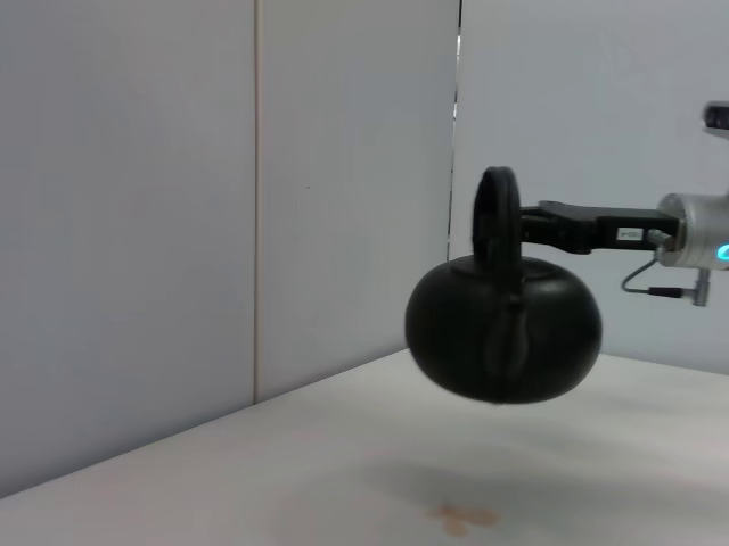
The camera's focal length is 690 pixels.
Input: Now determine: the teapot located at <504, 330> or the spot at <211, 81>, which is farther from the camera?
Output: the spot at <211, 81>
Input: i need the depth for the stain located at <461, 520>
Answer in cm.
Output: ~45.7 centimetres
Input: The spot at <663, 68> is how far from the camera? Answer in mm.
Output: ~804 millimetres
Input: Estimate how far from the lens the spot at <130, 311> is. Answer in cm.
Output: ~54.9 centimetres
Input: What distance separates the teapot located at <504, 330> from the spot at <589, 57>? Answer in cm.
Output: ~55.9 centimetres
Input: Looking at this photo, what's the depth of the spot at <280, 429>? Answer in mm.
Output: ~611 millimetres
